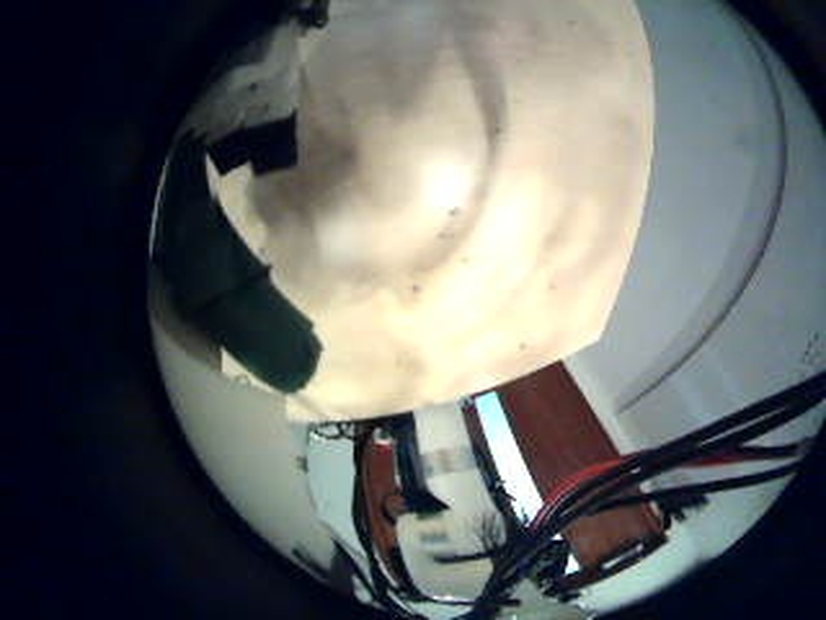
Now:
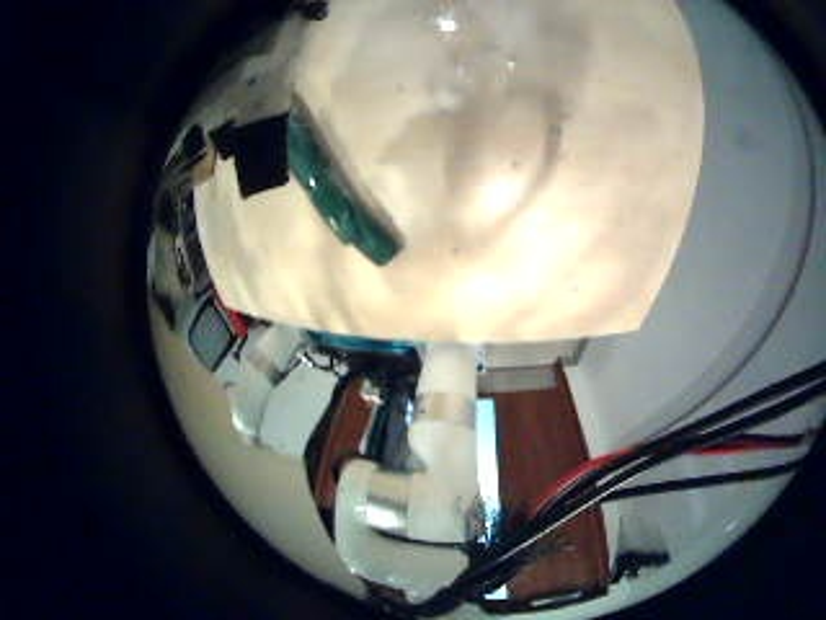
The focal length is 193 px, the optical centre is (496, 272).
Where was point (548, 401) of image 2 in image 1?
[546, 377]
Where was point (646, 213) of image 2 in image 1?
[585, 263]
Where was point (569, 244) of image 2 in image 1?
[505, 323]
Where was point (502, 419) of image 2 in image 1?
[509, 405]
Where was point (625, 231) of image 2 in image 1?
[564, 288]
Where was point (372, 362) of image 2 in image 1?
[376, 423]
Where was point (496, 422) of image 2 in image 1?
[505, 410]
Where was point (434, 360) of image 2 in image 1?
[425, 422]
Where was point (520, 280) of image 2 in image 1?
[469, 359]
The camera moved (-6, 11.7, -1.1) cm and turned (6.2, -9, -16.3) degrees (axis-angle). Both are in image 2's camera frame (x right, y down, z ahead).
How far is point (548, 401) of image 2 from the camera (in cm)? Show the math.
In image 1: (546, 377)
Lens distortion: too large to triangulate
Estimated depth: about 130.1 cm
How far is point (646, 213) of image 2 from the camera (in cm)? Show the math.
In image 1: (585, 263)
Lens distortion: too large to triangulate
Estimated depth: about 19.5 cm
